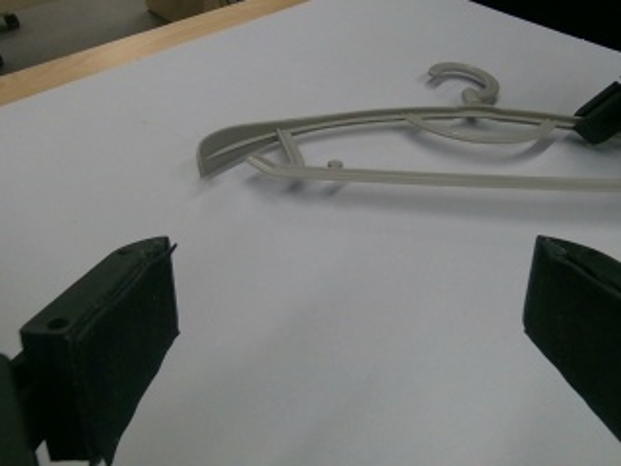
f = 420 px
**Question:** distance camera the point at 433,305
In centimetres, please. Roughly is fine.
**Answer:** 23 centimetres.

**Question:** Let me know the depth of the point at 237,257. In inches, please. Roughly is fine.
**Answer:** 10 inches.

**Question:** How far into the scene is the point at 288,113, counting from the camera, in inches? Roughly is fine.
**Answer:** 14 inches.

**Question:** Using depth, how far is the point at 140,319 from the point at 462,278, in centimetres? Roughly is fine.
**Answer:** 21 centimetres.

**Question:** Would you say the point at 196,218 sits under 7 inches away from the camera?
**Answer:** No.

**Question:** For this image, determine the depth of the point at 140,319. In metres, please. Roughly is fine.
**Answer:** 0.08 metres.

